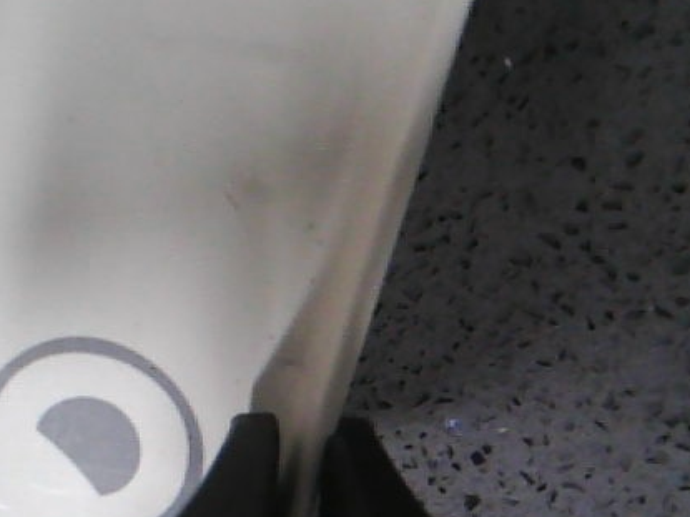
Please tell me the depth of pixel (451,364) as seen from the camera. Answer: 141 millimetres
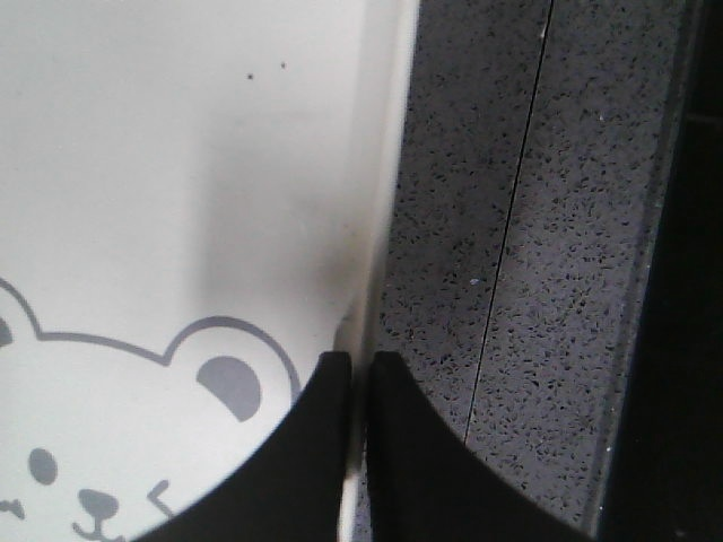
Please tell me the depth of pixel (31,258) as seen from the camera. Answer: 141 millimetres
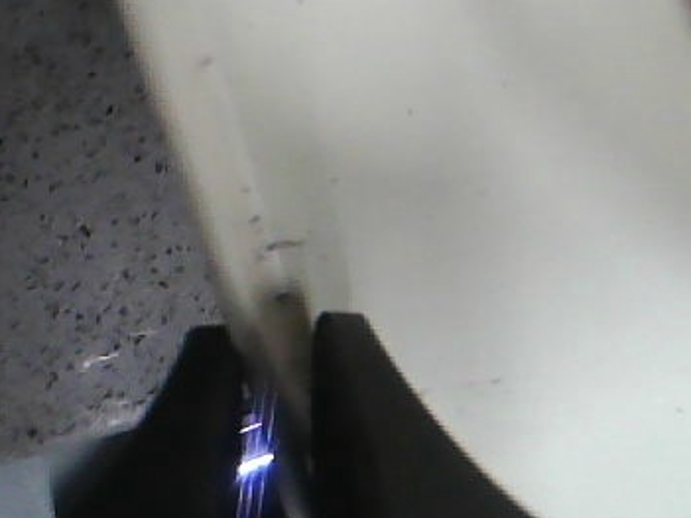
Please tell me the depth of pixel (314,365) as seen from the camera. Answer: 105 millimetres
